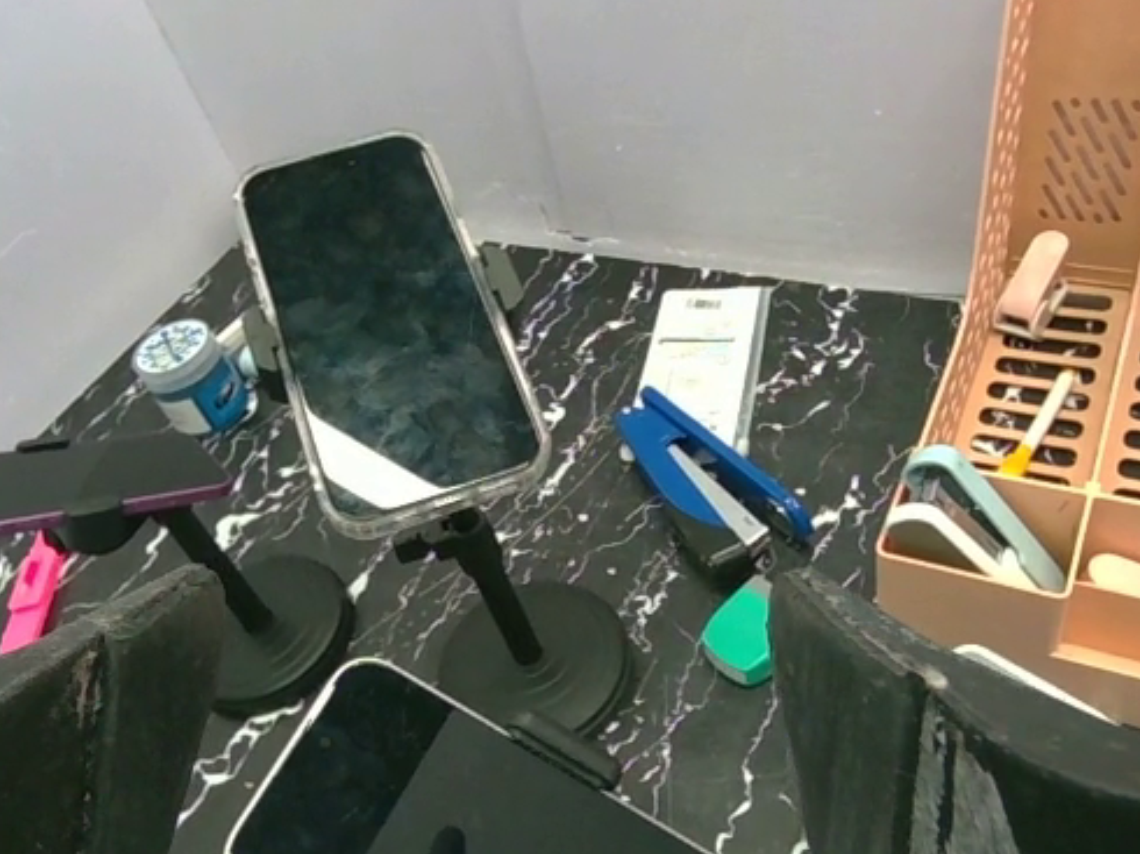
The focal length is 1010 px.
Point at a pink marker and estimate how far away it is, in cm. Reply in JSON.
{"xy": [31, 599], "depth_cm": 70.8}
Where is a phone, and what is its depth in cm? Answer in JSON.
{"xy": [422, 429], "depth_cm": 32.3}
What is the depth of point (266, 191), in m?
0.361
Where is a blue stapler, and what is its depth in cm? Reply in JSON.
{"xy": [710, 487], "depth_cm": 60.4}
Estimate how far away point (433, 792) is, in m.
0.275
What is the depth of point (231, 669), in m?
0.615
